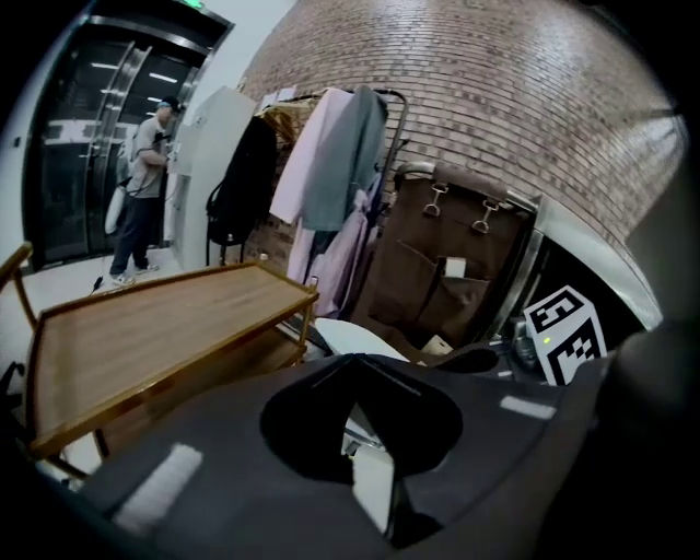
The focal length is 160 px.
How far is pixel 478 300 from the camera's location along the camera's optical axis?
0.886ft

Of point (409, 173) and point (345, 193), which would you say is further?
point (345, 193)

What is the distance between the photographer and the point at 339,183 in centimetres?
42.9

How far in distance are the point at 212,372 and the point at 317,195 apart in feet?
1.949

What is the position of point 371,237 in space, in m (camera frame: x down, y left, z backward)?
(-0.174, -0.090, -0.717)

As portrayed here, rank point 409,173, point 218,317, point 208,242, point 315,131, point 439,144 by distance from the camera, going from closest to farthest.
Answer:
1. point 218,317
2. point 409,173
3. point 315,131
4. point 439,144
5. point 208,242

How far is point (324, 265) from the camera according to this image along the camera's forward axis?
0.590 meters

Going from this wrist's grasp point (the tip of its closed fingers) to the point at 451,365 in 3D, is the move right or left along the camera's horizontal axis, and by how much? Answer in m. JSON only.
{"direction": "right", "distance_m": 0.117}

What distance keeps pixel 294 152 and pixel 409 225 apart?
44.1 cm

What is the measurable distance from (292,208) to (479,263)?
0.524 metres

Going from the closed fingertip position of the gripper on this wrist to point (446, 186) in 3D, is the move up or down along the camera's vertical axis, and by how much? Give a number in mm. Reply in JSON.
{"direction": "up", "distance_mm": 232}

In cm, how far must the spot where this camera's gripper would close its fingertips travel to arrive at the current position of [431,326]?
29.3

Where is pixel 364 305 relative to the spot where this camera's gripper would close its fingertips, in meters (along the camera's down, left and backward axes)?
(0.024, -0.029, -0.330)

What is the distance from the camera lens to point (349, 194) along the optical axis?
1.637 ft

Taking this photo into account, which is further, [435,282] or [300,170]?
[300,170]

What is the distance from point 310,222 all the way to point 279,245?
849 mm

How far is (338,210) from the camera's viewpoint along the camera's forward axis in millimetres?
451

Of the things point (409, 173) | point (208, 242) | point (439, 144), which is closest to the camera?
point (409, 173)

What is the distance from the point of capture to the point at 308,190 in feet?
1.410

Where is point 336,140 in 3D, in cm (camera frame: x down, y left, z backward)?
(-38.8, 4.1, -38.9)

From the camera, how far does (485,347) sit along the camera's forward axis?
0.161 metres

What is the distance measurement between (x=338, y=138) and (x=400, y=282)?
17.06 inches

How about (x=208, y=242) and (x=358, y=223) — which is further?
(x=208, y=242)

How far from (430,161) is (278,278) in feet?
2.873

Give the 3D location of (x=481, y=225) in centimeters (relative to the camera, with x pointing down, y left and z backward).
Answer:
(-10.2, -26.0, -27.1)

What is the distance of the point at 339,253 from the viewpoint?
0.555 m

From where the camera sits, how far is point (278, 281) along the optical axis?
19.50 inches
